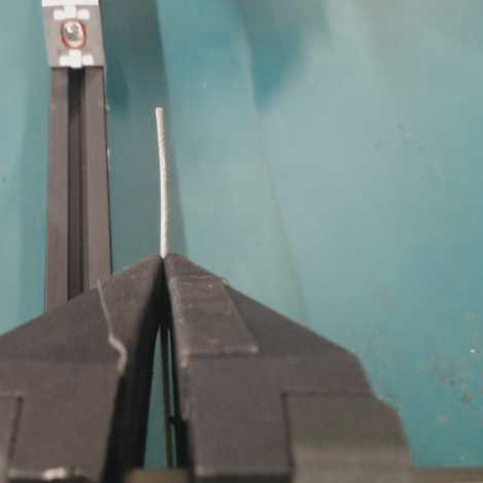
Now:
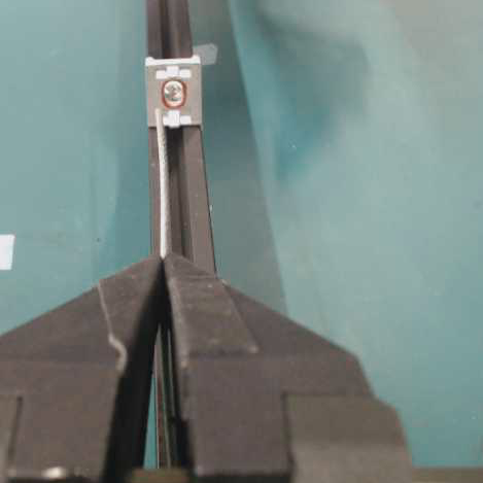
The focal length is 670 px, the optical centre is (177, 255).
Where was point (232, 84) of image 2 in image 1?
[145, 18]
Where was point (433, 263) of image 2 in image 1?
[328, 205]
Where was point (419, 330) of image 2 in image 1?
[310, 270]
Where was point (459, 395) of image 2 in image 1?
[341, 332]
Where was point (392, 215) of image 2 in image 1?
[294, 158]
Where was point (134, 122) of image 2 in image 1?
[43, 56]
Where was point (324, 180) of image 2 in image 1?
[231, 121]
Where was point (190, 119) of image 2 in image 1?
[92, 60]
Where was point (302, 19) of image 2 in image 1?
out of view
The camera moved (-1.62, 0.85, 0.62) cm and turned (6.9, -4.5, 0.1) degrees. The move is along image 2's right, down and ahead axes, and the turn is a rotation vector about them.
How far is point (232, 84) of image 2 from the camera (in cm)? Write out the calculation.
Match in image 1: (145, 18)
Lens distortion: small
Corrected for the turn = (145, 18) rotated by (-6.9, 4.5, -0.1) degrees = (198, 106)
Shift in x = 198 − 232 = -34 px
Pixels from centre = 198 − 177 = 21 px
Depth = (focal length × move right − pixels from centre × move ahead) ÷ shift = (670 × (-1.62) − 21 × 0.62) ÷ (-34) = (-1085.4 − 13.02) ÷ (-34) = -1098.42 ÷ (-34) = 32.3 cm
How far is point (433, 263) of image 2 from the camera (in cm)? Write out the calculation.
Match in image 1: (328, 205)
Lens distortion: small
Corrected for the turn = (328, 205) rotated by (-6.9, 4.5, -0.1) degrees = (384, 285)
Shift in x = 384 − 433 = -49 px
Pixels from centre = 384 − 177 = 207 px
Depth = (focal length × move right − pixels from centre × move ahead) ÷ shift = (670 × (-1.62) − 207 × 0.62) ÷ (-49) = (-1085.4 − 128.34) ÷ (-49) = -1213.74 ÷ (-49) = 24.8 cm
